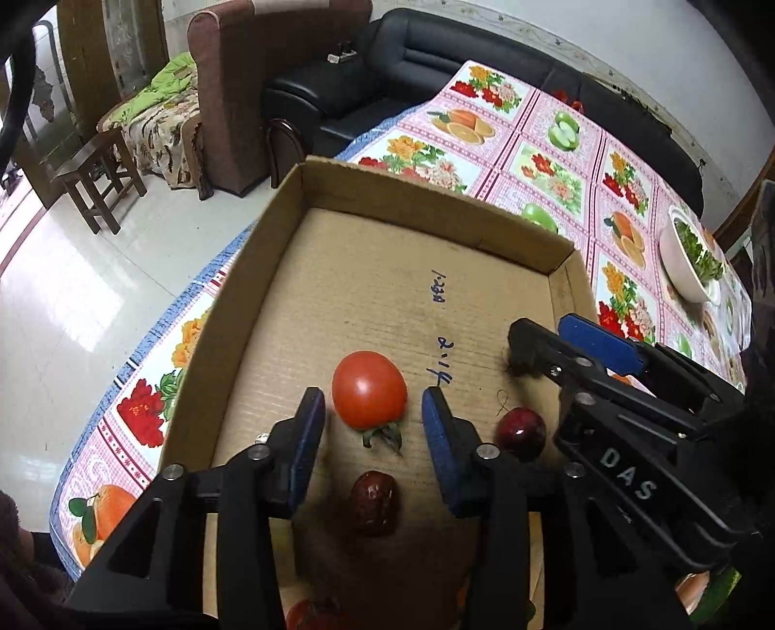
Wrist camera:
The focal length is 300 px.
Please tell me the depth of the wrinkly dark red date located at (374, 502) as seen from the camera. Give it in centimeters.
10.5 cm.
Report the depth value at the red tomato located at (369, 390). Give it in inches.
4.6 in.
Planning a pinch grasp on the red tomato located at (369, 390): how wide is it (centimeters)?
3.2 cm.
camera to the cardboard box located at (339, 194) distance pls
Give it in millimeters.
183 mm.
